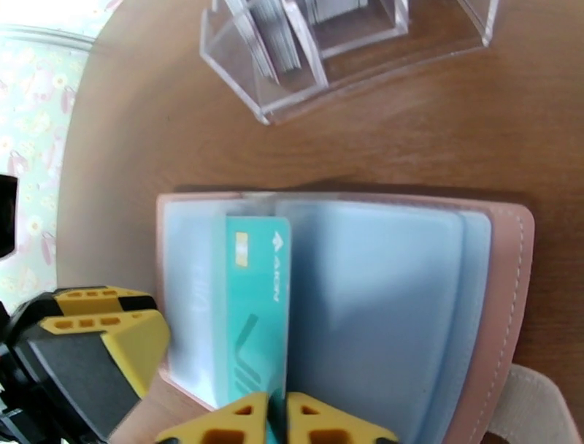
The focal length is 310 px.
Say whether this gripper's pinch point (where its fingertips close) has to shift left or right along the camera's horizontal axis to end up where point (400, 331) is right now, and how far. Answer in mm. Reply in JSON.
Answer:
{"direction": "right", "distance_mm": 30}

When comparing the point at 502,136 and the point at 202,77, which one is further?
the point at 202,77

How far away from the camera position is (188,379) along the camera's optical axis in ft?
0.480

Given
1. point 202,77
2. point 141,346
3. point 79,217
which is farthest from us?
point 79,217

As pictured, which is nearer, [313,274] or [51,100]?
[313,274]

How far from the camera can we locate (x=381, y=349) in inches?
3.31

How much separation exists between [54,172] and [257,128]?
571 mm

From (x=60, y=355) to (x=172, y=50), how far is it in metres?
0.201

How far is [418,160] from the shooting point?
0.266 ft

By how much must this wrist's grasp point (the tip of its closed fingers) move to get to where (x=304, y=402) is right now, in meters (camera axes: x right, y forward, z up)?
(0.003, -0.011, 0.004)

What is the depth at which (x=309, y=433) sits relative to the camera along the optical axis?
0.213 feet

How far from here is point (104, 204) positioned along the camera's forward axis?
0.776ft

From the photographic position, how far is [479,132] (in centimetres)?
6.9

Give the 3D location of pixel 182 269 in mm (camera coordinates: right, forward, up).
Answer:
(-50, 143, -13)

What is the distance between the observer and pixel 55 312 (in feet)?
0.417

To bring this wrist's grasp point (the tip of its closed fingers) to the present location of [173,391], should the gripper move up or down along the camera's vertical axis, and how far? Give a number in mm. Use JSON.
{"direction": "down", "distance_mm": 43}

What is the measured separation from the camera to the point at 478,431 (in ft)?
0.211

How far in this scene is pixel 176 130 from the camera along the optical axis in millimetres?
161

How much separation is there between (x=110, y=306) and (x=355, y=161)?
0.137 m

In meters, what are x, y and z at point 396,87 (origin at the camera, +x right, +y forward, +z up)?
(0.035, 0.084, 0.049)

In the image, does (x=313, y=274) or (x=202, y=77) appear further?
(x=202, y=77)

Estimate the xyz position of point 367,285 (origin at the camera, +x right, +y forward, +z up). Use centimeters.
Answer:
(2.4, 8.8, -1.3)

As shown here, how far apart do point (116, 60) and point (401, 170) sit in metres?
0.352

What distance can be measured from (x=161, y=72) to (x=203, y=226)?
0.441ft

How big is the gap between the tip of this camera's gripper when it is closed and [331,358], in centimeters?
1.7

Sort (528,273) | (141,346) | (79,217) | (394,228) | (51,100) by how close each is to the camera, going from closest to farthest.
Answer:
(528,273) → (394,228) → (141,346) → (79,217) → (51,100)

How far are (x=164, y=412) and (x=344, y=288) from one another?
0.167m
